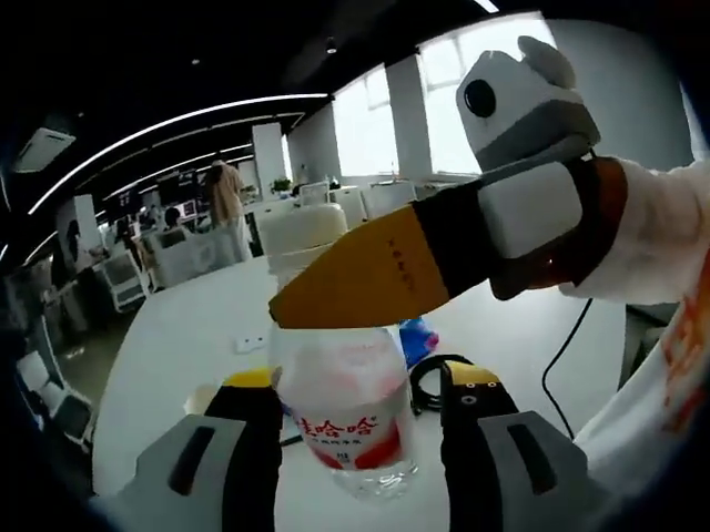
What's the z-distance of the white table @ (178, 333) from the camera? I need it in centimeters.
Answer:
Estimated at 47.4 centimetres.
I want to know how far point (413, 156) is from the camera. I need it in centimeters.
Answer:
Roughly 276.8 centimetres.
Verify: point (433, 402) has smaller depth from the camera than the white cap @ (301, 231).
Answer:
no
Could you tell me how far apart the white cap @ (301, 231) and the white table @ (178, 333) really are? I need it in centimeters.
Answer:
Approximately 65.6 centimetres.
